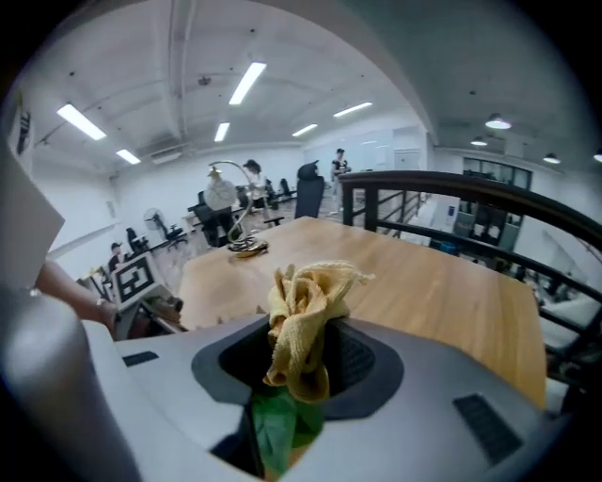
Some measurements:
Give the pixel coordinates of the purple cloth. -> There isn't a purple cloth in this view.
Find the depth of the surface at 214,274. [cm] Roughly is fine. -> The camera is 50 cm from the surface at 214,274.
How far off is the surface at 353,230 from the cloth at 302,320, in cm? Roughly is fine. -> Roughly 65 cm in a straight line.
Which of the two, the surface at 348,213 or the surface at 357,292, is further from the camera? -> Farther: the surface at 348,213
